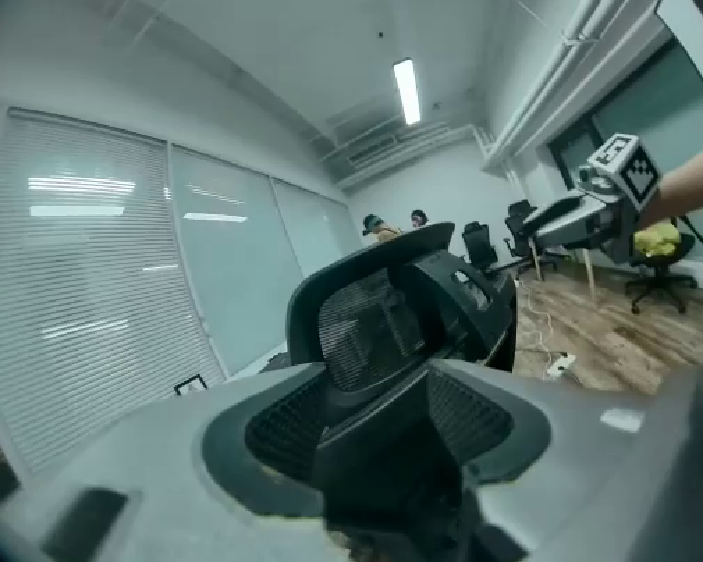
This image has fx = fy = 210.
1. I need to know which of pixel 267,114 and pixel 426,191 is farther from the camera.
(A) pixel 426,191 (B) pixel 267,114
A
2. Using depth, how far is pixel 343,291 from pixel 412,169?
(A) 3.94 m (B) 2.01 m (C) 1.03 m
A
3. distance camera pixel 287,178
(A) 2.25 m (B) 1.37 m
A
